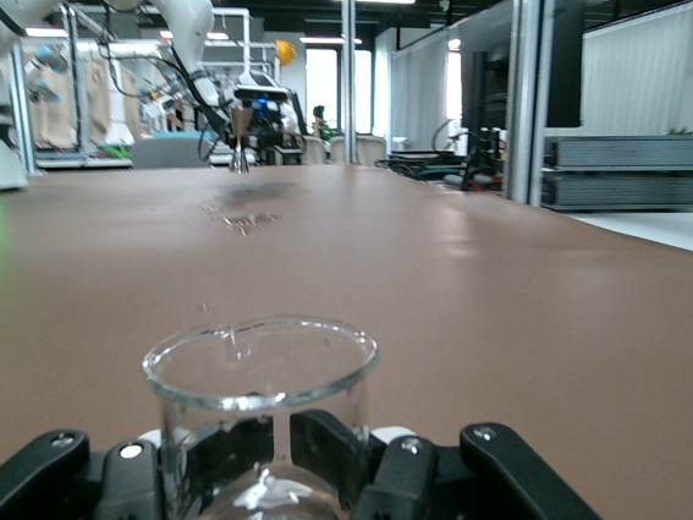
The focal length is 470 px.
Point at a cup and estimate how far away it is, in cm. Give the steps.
Location: (265, 434)
Opposite edges: (163, 418), (363, 418)
Span in pixels = 363 − 163 = 200 px
Real span ≈ 4.7 cm
Depth = focal length × real span / span in pixels = 470 × 4.7 / 200 = 11.0 cm
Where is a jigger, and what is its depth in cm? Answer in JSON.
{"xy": [241, 115], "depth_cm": 81.0}
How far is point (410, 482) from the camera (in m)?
0.10
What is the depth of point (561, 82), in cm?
99.5
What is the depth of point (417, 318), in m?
0.31
